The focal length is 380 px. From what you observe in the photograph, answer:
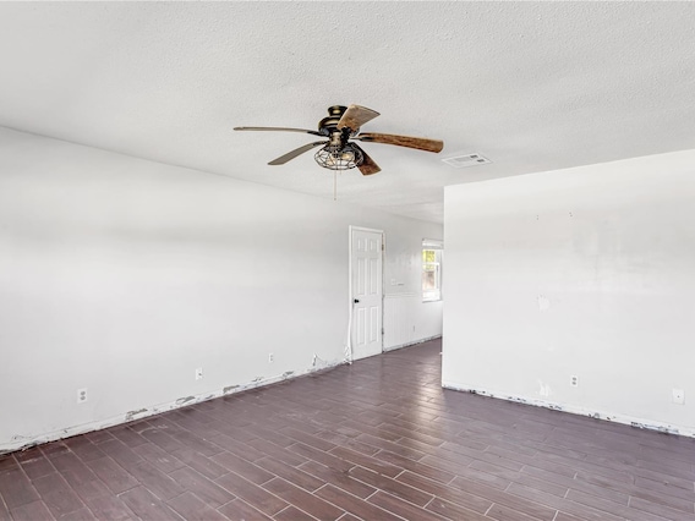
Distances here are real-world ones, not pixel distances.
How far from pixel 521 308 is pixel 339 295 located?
2.63 metres

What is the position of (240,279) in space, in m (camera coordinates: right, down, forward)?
(-1.23, 0.22, 4.49)

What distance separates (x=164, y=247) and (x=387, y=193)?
8.97 ft

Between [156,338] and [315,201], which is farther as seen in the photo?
[315,201]

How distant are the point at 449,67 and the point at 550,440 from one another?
2973mm

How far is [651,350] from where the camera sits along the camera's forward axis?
10.9ft

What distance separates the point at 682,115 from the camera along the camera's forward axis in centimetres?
247

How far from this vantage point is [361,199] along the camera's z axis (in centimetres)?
559

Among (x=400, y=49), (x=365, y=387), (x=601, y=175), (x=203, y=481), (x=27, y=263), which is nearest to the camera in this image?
(x=400, y=49)

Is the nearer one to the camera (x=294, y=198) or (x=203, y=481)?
(x=203, y=481)

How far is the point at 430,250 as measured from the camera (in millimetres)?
7821

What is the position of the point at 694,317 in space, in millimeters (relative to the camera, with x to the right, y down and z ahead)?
(2940, 482, 3130)

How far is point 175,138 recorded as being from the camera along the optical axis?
3.12 m

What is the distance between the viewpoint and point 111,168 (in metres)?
3.51

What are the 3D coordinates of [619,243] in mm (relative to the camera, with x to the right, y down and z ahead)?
(2570, -155, 3512)

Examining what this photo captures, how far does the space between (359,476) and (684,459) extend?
2430 millimetres

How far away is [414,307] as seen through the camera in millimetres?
7209

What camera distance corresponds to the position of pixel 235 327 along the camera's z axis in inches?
175

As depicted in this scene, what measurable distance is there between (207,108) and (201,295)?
87.4 inches

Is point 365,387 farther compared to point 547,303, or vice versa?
point 365,387

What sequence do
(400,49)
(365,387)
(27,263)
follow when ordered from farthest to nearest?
(365,387) > (27,263) > (400,49)

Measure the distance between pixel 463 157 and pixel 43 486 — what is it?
3.95 meters

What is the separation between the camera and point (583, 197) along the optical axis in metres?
3.72
